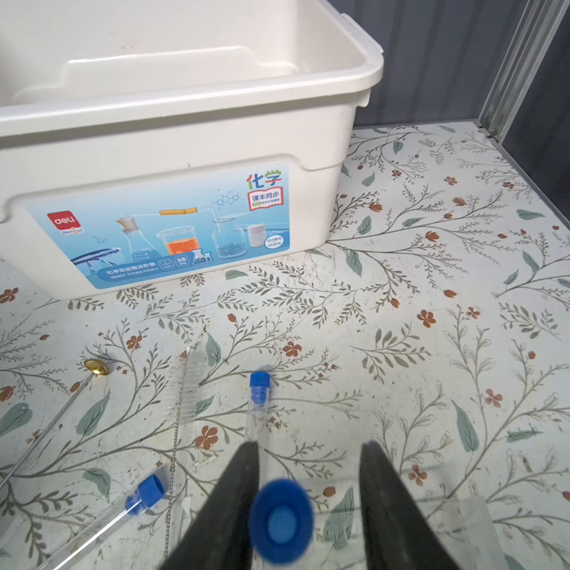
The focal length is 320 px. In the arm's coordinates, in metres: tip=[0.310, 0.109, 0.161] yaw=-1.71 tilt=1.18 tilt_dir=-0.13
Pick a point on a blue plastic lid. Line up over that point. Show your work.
Blue plastic lid: pixel (281, 517)
Where the gripper would land: (307, 520)
Error right in the image: about -0.005 m
Error up in the image: about -0.015 m
Image right, in the arm's axes = (cos(yaw), sin(yaw)) = (cos(-1.71), sin(-1.71)) = (-0.139, -0.990)
Image up, in the arm's axes = (-sin(yaw), cos(yaw)) = (0.990, -0.139)
Move = error right * image right + error up * image up = -0.005 * (-0.139, -0.990) + (-0.015) * (0.990, -0.139) = (-0.014, 0.007) m
Target = tip + move = (0.310, 0.109) + (-0.014, 0.007) = (0.296, 0.116) m
Length of the move = sqrt((-0.014)^2 + 0.007^2) = 0.016 m
Lined up to begin with (within 0.02 m)? 0.016 < 0.02, so yes
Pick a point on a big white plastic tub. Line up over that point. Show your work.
Big white plastic tub: pixel (69, 121)
Where the gripper would land: (307, 520)
Error right in the image: about -0.127 m
Error up in the image: about 0.148 m
Image right, in the arm's axes = (cos(yaw), sin(yaw)) = (cos(-1.71), sin(-1.71)) = (-0.139, -0.990)
Image up, in the arm's axes = (-sin(yaw), cos(yaw)) = (0.990, -0.139)
Move = error right * image right + error up * image up = -0.127 * (-0.139, -0.990) + 0.148 * (0.990, -0.139) = (0.164, 0.105) m
Target = tip + move = (0.310, 0.109) + (0.164, 0.105) = (0.474, 0.214) m
Length of the move = sqrt(0.164^2 + 0.105^2) = 0.195 m
Lined up to begin with (within 0.02 m)? 0.195 >= 0.02, so no
